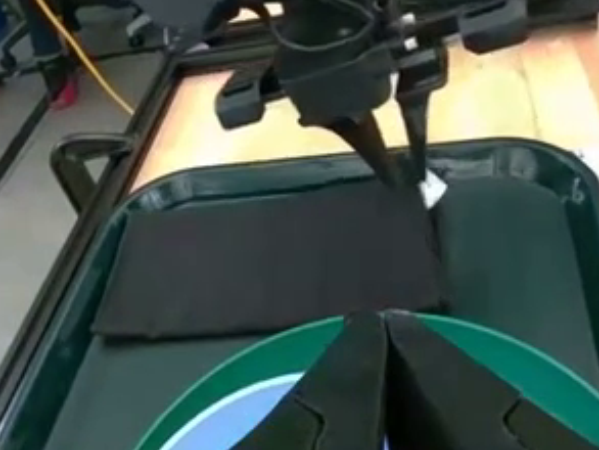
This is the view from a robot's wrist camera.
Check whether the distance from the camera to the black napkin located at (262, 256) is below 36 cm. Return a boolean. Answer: False
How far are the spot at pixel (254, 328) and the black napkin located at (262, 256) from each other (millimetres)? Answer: 60 mm.
